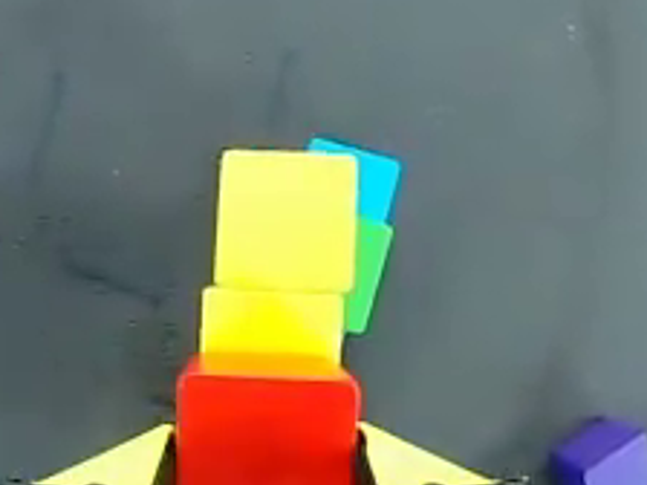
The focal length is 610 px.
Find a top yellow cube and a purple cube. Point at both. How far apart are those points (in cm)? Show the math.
Top yellow cube: at (287, 203), depth ≈ 13.4 cm
Purple cube: at (602, 472), depth ≈ 18.1 cm
Gap across the image ≈ 15.3 cm
Depth gap = 18.1 − 13.4 = 4.7 cm
Distance = √(gap across the image² + depth gap²) = √(15.3² + 4.7²) = 16.0 cm
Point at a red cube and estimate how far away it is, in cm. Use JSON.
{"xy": [264, 420], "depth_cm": 10.4}
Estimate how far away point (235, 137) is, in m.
0.226
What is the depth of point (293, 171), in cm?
13.5
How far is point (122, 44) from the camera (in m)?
0.231
